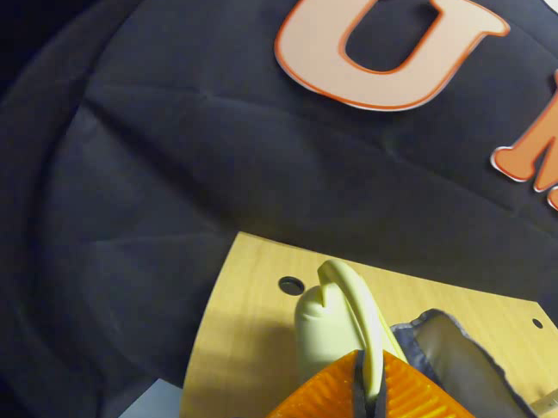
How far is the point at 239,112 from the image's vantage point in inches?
11.15

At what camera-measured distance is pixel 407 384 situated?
83 millimetres

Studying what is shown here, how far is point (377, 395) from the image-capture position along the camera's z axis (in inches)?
3.09

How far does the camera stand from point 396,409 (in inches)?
2.65

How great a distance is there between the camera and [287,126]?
0.935ft

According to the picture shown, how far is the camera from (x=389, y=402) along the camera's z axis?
0.07 meters

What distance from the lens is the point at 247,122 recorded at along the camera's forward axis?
0.29 m

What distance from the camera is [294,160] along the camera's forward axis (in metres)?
0.31
